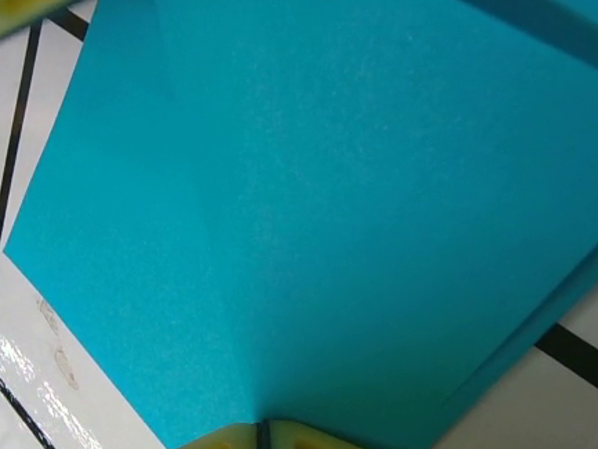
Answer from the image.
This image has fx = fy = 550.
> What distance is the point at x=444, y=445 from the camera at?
7.7 centimeters
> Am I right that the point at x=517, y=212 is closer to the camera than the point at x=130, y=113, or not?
yes
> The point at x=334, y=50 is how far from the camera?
7.7 centimeters
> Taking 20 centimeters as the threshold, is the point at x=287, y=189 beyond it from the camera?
no
